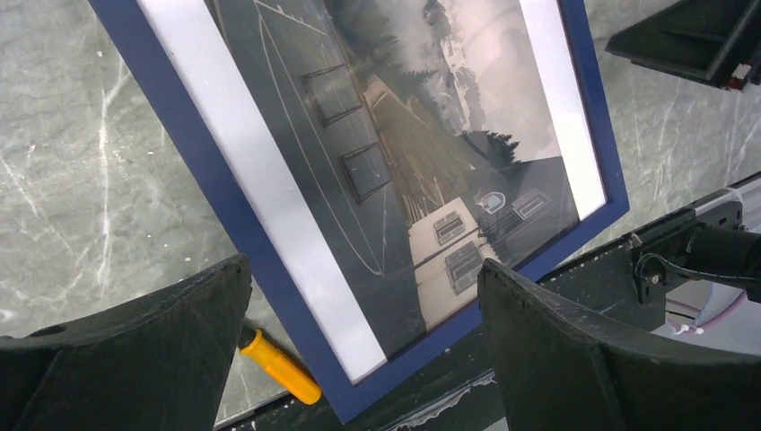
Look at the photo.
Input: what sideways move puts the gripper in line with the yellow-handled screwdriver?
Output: left 7.6 centimeters
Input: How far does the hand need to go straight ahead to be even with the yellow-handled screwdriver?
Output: 1.4 centimeters
